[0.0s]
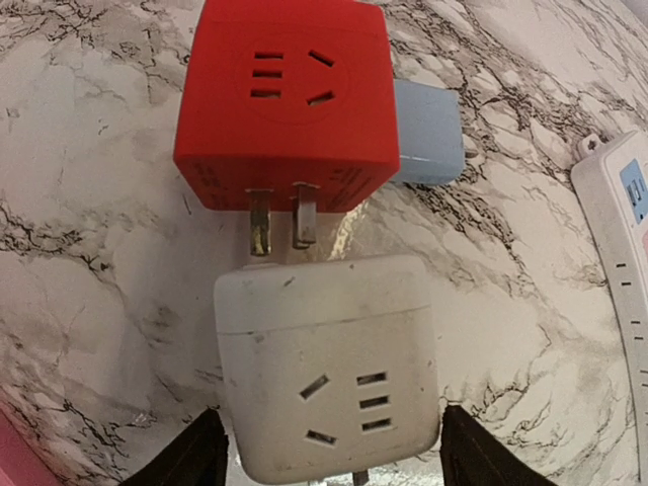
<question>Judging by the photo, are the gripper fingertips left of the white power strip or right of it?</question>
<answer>left</answer>
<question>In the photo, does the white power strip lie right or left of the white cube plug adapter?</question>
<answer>right</answer>
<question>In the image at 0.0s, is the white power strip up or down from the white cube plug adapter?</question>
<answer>up</answer>
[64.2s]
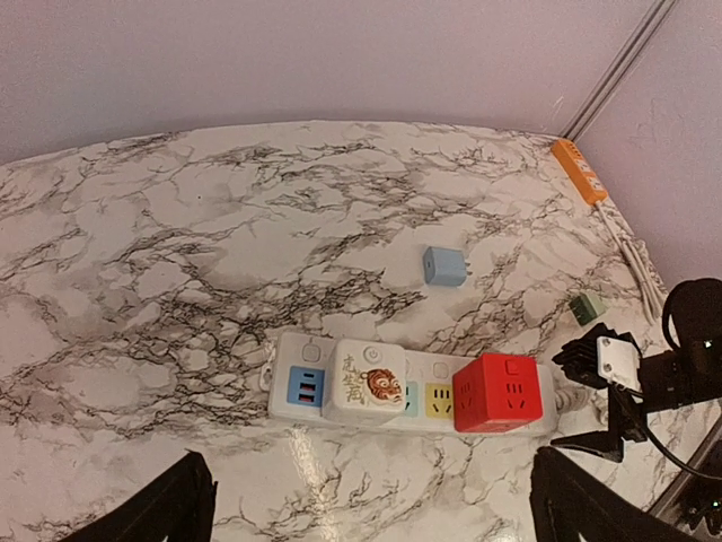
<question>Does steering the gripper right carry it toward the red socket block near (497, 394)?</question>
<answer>Yep.</answer>
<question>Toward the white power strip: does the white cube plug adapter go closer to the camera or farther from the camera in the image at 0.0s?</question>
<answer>farther</answer>
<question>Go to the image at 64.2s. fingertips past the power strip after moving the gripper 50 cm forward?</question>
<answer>Yep.</answer>
